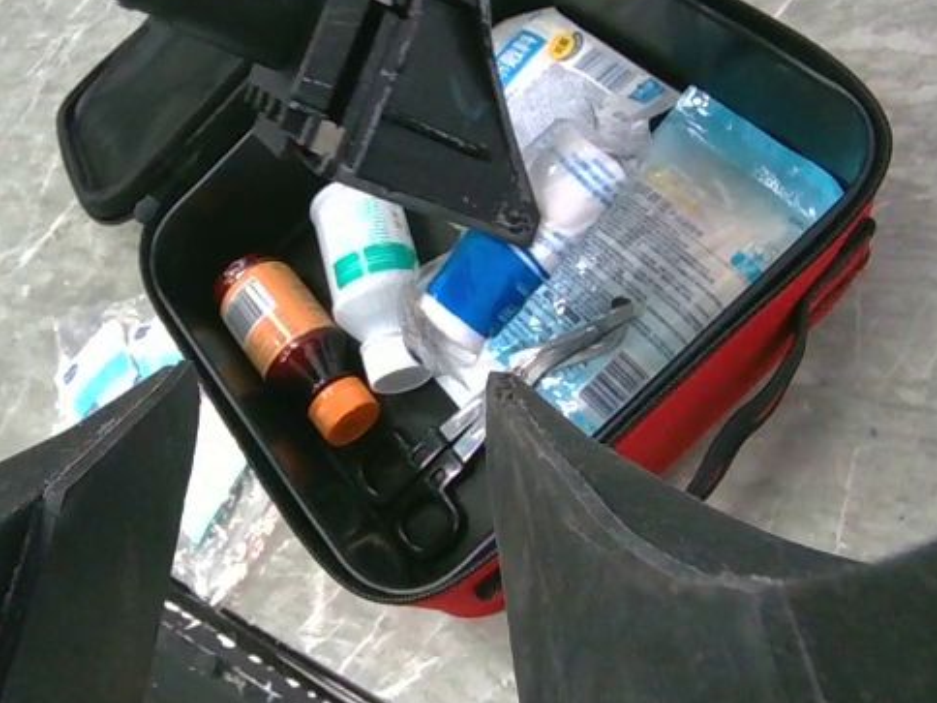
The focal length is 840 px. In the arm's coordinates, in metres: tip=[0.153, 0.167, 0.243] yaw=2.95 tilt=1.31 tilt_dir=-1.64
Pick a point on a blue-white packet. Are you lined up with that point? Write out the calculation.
Blue-white packet: pixel (725, 196)
Where the gripper would land if lowered straight down: (600, 538)
Offset right in the image ≈ 0.072 m
Offset up in the image ≈ 0.133 m
Image right, in the arm's axes = (cos(yaw), sin(yaw)) = (cos(2.95), sin(2.95)) = (-0.982, 0.190)
Image up, in the arm's axes = (-sin(yaw), cos(yaw)) = (-0.190, -0.982)
Move = offset right * image right + offset up * image up = 0.072 * (-0.982, 0.190) + 0.133 * (-0.190, -0.982) = (-0.096, -0.117) m
New position = tip + move = (0.153, 0.167) + (-0.096, -0.117) = (0.057, 0.050) m
Length of the move = sqrt((-0.096)^2 + (-0.117)^2) = 0.151 m
Lined up (within 0.02 m)? 0.151 >= 0.02, so no
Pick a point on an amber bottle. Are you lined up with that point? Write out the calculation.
Amber bottle: pixel (299, 347)
Where the gripper would land if lowered straight down: (600, 538)
Offset right in the image ≈ -0.115 m
Offset up in the image ≈ 0.084 m
Image right, in the arm's axes = (cos(yaw), sin(yaw)) = (cos(2.95), sin(2.95)) = (-0.982, 0.190)
Image up, in the arm's axes = (-sin(yaw), cos(yaw)) = (-0.190, -0.982)
Move = offset right * image right + offset up * image up = -0.115 * (-0.982, 0.190) + 0.084 * (-0.190, -0.982) = (0.097, -0.104) m
New position = tip + move = (0.153, 0.167) + (0.097, -0.104) = (0.250, 0.063) m
Length of the move = sqrt(0.097^2 + (-0.104)^2) = 0.142 m
Lined up (within 0.02 m)? 0.142 >= 0.02, so no
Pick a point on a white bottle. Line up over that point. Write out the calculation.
White bottle: pixel (366, 246)
Where the gripper would land if lowered straight down: (600, 538)
Offset right in the image ≈ -0.080 m
Offset up in the image ≈ 0.126 m
Image right, in the arm's axes = (cos(yaw), sin(yaw)) = (cos(2.95), sin(2.95)) = (-0.982, 0.190)
Image up, in the arm's axes = (-sin(yaw), cos(yaw)) = (-0.190, -0.982)
Move = offset right * image right + offset up * image up = -0.080 * (-0.982, 0.190) + 0.126 * (-0.190, -0.982) = (0.055, -0.139) m
New position = tip + move = (0.153, 0.167) + (0.055, -0.139) = (0.208, 0.028) m
Length of the move = sqrt(0.055^2 + (-0.139)^2) = 0.149 m
Lined up before the move (within 0.02 m)? 0.149 >= 0.02, so no
